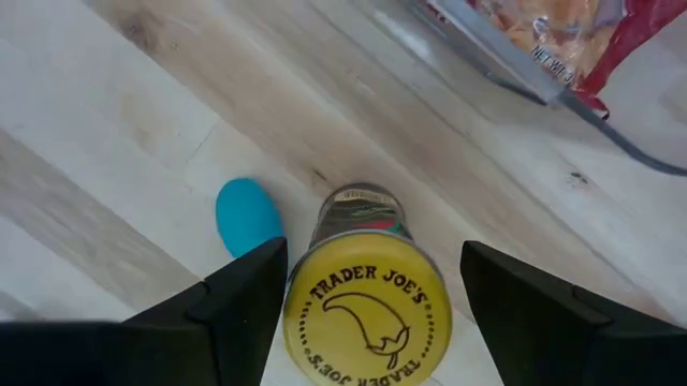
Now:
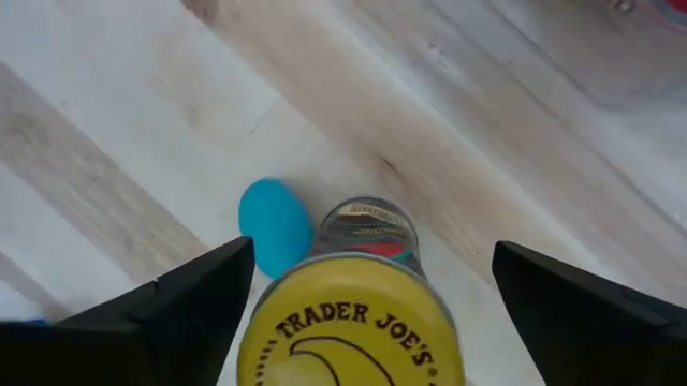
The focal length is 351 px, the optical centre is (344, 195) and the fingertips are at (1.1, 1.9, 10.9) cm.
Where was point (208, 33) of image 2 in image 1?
[150, 62]
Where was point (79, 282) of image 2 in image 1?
[47, 290]
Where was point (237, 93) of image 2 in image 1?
[181, 116]
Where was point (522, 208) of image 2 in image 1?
[434, 208]
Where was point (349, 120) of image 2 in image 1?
[284, 138]
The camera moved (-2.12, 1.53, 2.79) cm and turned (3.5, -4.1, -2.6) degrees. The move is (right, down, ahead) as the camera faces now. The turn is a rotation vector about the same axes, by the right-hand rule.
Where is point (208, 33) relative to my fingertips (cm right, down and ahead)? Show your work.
Match in image 1: (150, 62)
Lens distortion: small
Without the rotation = (150, 62) rotated by (-3.5, 4.1, 2.6) degrees = (191, 83)
Disparity in y = 83 - 33 = 50 px
Pixels from centre = 83 - 195 = -112 px
Depth = (focal length · move down - pixels from centre · move ahead) / disparity = (351 · 1.53 - (-112) · 2.79) / 50 = (537.03 - (-312.48)) / 50 = 849.51 / 50 = 17.0 cm
Right of the camera = (x - centre x) · depth / focal length = (208 - 344) · 17.0 / 351 = -6.6 cm
Down from the camera = (y - centre y) · depth / focal length = (33 - 195) · 17.0 / 351 = -7.8 cm
From the fingertips = (right, down, depth) - fingertips = (-6.6, -7.8, 17.0) - (1.1, 1.9, 10.9) = (-7.7, -9.7, 6.1) cm
If I closed now, would that point be between the fingertips? no
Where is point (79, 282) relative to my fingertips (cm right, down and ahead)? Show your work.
Match in image 1: (47, 290)
Lens distortion: small
Without the rotation = (47, 290) rotated by (-3.5, 4.1, 2.6) degrees = (79, 295)
Disparity in y = 295 - 282 = 13 px
Pixels from centre = 295 - 195 = 100 px
Depth = (focal length · move down - pixels from centre · move ahead) / disparity = (351 · 1.53 - 100 · 2.79) / 13 = (537.03 - 279) / 13 = 258.03 / 13 = 19.8 cm
Right of the camera ≈ -15.1 cm
Down from the camera ≈ 5.0 cm
From the fingertips = (right, down, depth) - fingertips = (-15.1, 5.0, 19.8) - (1.1, 1.9, 10.9) = (-16.2, 3.1, 8.9) cm
If I closed now, would that point be between the fingertips? no
